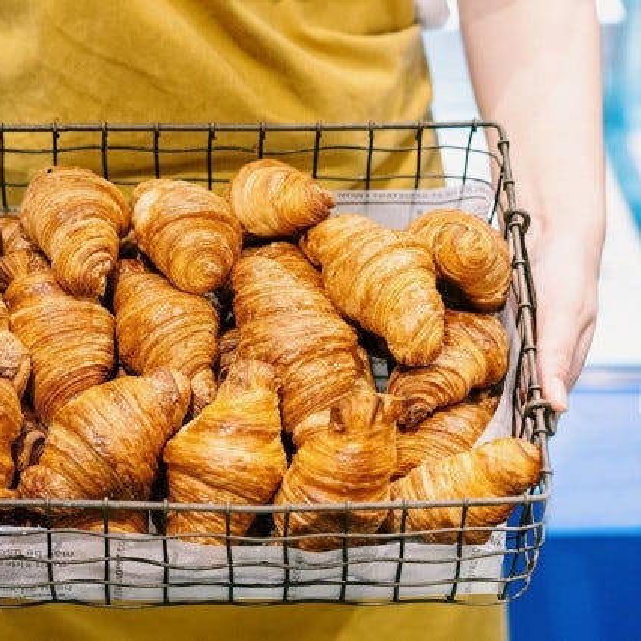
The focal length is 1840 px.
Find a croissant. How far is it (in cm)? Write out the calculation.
Pixel: (297, 334)
Edge pixels: (256, 249), (325, 423)
Size in pixels = √((325 - 256)² + (423 - 249)²) = 187 px
True size ≈ 11.2 cm
Depth = focal length × true size / size in pixels = 1840 × 11.2 / 187 = 110.2 cm
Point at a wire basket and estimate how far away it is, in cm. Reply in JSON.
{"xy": [115, 555], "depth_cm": 102.7}
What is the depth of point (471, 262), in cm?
112.4
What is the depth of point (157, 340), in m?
1.096
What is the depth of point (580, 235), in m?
1.285
